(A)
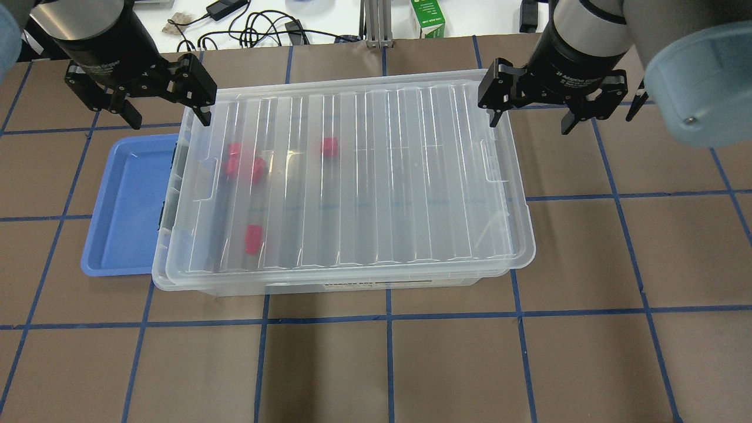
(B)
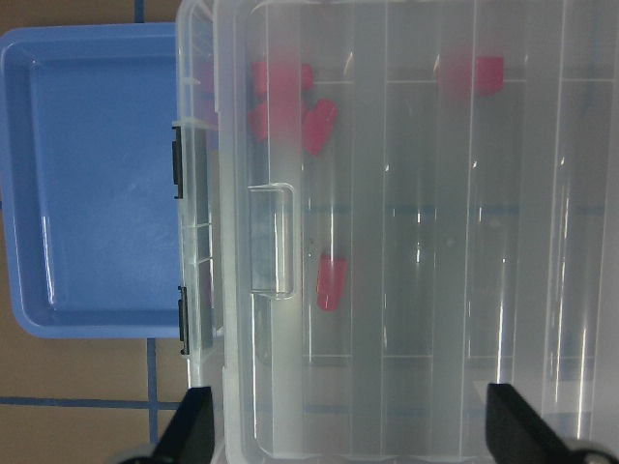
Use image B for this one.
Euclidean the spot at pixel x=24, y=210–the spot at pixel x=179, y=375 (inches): 10
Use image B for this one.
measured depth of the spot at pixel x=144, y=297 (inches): 20
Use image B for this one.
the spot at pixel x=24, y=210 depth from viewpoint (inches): 19
